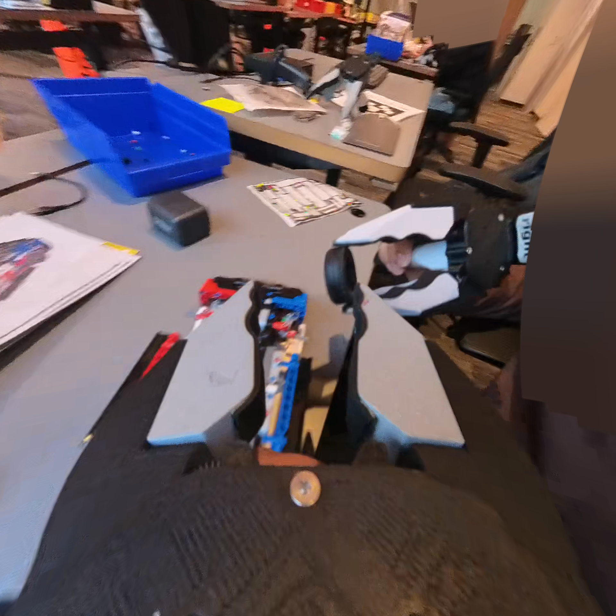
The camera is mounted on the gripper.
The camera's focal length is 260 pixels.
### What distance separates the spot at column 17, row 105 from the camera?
2.066 meters

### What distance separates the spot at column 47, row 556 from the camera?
0.045 meters

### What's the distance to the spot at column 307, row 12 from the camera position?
3.589 meters

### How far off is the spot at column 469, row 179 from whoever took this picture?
0.722 meters

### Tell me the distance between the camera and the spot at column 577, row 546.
0.178 meters

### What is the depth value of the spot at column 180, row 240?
0.380 meters

